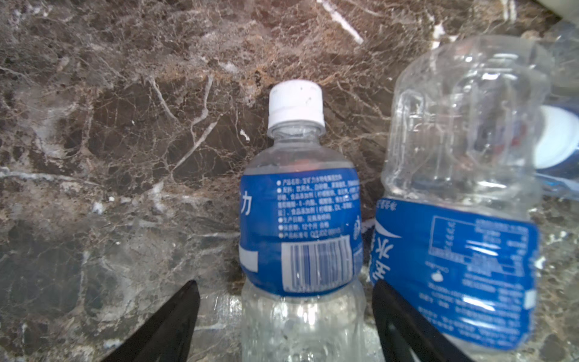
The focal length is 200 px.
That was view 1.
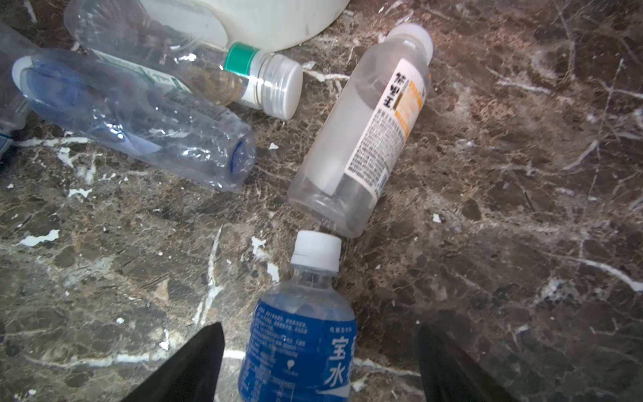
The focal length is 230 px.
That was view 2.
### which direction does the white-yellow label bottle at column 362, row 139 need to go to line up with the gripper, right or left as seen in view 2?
Left

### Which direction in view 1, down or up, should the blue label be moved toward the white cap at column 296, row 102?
Up

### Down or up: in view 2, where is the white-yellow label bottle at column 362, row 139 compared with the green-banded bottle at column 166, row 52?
Down

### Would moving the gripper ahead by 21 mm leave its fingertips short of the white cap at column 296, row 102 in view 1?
Yes

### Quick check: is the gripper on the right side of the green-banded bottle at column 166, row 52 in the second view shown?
Yes

